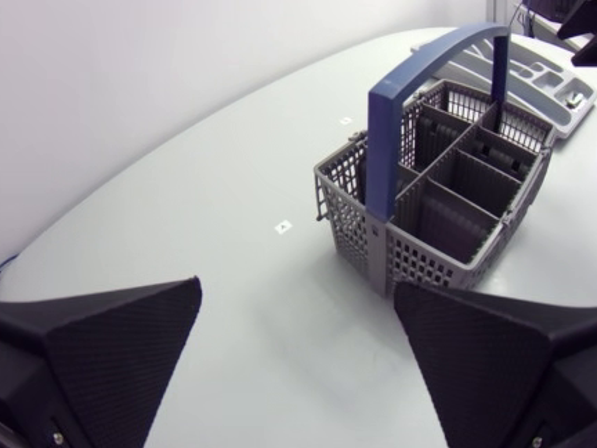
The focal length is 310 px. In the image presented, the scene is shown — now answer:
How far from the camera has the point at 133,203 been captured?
0.486 m

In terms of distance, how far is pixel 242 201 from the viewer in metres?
0.427

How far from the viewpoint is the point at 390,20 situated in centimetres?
77.6

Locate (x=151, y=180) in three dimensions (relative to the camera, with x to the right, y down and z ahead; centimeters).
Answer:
(-26.6, -7.6, 51.8)

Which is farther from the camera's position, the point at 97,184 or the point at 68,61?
the point at 97,184

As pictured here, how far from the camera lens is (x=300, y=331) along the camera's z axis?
0.957 ft

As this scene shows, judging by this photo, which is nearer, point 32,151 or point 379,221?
point 379,221

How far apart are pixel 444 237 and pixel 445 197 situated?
0.128 ft

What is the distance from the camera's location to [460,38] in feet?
0.546

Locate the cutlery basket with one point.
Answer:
(449, 191)

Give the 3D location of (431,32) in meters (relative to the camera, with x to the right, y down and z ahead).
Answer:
(0.399, -0.564, 0.744)

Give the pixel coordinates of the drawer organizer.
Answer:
(546,87)

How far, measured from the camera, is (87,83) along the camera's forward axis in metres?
0.441

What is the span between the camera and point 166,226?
430 mm

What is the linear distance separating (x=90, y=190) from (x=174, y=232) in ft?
1.016

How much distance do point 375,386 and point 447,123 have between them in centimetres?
26.5

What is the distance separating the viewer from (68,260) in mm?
432

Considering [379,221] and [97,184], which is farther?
[97,184]

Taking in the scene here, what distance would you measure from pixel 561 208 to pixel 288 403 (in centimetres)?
39.3
